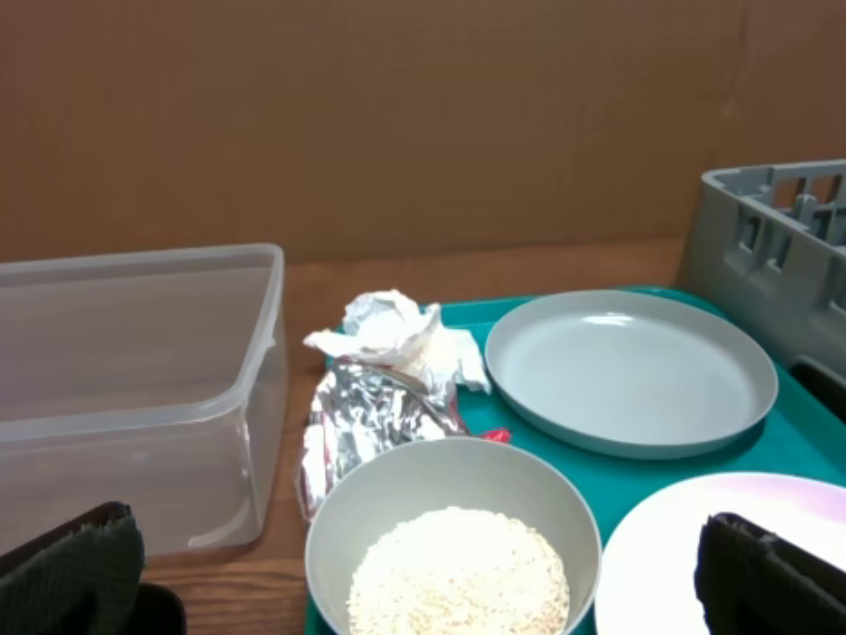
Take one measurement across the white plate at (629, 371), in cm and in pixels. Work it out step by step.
Actual size: about 18.4 cm
Edge pixels: (487, 352), (775, 396)
Apparent size = sqrt((775 - 487)^2 + (396 - 352)^2) = 291 px
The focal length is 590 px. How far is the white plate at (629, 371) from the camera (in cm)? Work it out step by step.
Depth = focal length * actual size / apparent size = 590 * 18.4 / 291 = 37.3 cm
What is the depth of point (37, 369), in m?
0.416
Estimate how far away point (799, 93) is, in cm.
56.7
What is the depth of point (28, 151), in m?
0.566
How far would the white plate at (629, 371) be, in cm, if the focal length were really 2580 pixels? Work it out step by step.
Depth = focal length * actual size / apparent size = 2580 * 18.4 / 291 = 163.1 cm
